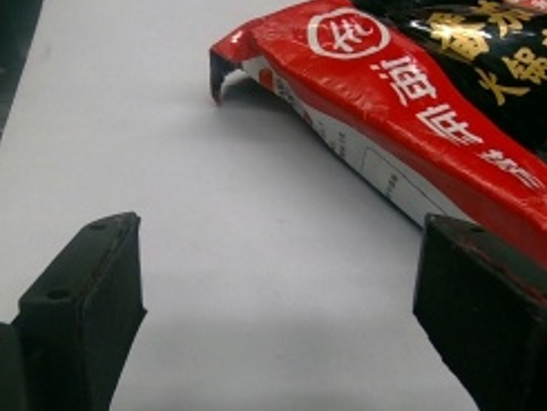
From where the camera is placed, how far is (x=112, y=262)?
0.255ft

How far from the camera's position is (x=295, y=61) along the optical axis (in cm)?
16.0

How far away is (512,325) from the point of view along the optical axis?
73 millimetres

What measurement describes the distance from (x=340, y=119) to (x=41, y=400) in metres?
0.12

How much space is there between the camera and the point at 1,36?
1.17m

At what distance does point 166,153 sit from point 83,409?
122 millimetres

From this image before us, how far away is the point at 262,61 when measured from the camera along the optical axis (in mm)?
165

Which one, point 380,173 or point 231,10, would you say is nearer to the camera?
point 380,173

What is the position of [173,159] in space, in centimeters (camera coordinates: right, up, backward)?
(-3.7, 1.7, -17.5)

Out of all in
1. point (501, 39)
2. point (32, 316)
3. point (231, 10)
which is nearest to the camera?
point (32, 316)

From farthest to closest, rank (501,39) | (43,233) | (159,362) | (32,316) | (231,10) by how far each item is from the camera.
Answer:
1. (231,10)
2. (501,39)
3. (43,233)
4. (159,362)
5. (32,316)

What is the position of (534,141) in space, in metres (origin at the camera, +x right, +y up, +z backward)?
(0.080, 0.019, -0.156)

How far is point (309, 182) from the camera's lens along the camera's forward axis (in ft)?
0.56

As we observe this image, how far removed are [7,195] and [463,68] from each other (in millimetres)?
162

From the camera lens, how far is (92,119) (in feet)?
0.62

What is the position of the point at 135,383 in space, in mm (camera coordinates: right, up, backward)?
(-35, -45, -118)

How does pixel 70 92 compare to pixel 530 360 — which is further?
pixel 70 92

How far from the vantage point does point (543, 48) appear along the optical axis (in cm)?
18.8

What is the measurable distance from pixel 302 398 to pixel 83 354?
0.07 metres

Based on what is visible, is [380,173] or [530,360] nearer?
[530,360]

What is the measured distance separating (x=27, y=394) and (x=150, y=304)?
0.08 m

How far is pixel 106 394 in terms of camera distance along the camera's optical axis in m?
0.07

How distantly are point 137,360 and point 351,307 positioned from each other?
60 mm
